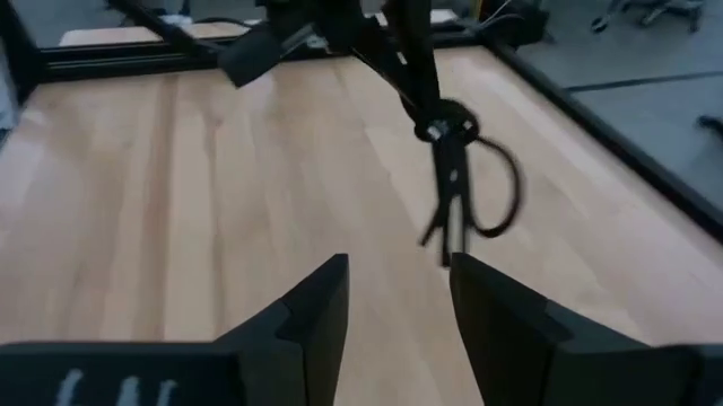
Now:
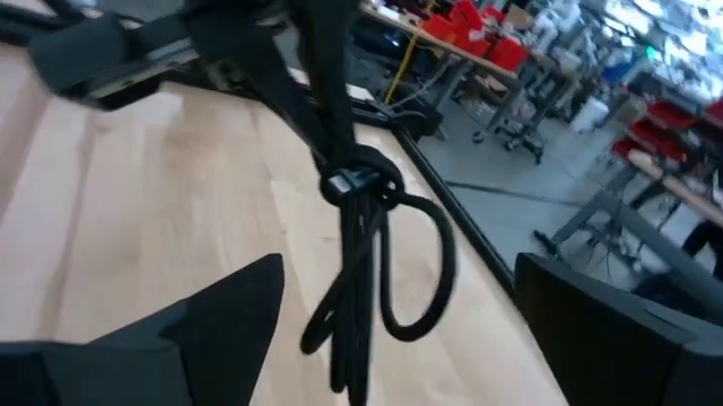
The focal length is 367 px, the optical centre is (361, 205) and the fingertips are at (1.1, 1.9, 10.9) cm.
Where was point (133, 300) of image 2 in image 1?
[274, 260]
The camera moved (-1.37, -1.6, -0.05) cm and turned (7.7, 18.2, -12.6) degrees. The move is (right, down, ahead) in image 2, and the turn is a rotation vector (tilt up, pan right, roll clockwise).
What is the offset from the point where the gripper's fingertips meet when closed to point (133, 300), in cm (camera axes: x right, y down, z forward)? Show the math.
In image 1: (274, 260)
Lens distortion: small, but the shift is too small to rely on once the turn is undone
Estimated depth: about 28.4 cm
Right of the camera: about -17.8 cm
Down from the camera: about 7.4 cm
From the fingertips = (right, down, depth) - fingertips = (-17.8, 7.4, 28.4) - (1.1, 1.9, 10.9) = (-18.9, 5.5, 17.5) cm
Between the fingers? no
